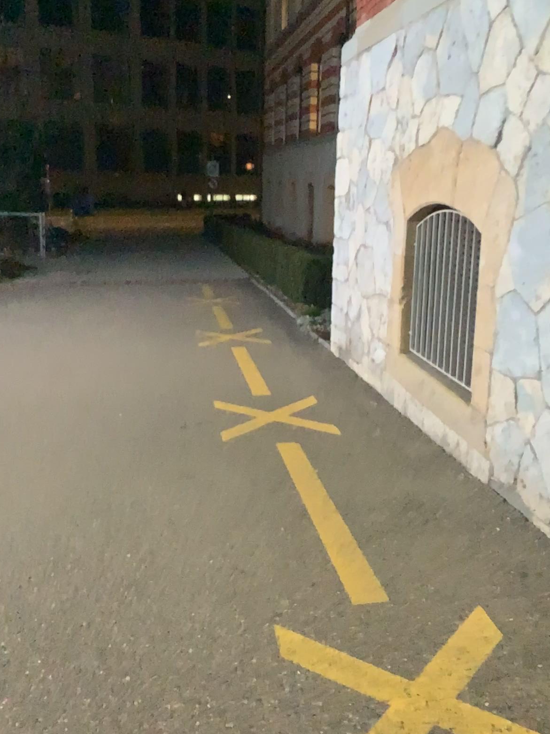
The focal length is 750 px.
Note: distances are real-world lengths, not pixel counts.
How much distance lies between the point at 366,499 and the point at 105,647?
171cm

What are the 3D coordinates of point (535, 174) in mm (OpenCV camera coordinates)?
(1191, -877, 3385)

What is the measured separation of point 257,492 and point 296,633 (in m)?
1.39

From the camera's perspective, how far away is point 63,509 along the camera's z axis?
12.7 ft

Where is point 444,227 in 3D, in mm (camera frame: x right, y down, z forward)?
(1073, -884, 4725)

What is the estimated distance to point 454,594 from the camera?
119 inches

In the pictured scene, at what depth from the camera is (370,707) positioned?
231 centimetres

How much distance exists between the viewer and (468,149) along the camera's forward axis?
4.17m

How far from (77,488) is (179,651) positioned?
1.70m

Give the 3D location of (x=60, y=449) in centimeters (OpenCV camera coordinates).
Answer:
(-134, 51, 472)

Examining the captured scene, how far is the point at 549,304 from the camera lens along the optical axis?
3.32m

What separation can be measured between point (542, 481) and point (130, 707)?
2.06m

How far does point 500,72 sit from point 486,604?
2493mm

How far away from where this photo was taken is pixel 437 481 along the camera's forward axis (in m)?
4.21

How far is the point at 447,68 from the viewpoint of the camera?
4308 mm

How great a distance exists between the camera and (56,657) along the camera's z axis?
2.64 metres

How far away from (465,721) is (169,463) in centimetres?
282

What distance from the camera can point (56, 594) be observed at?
306 centimetres
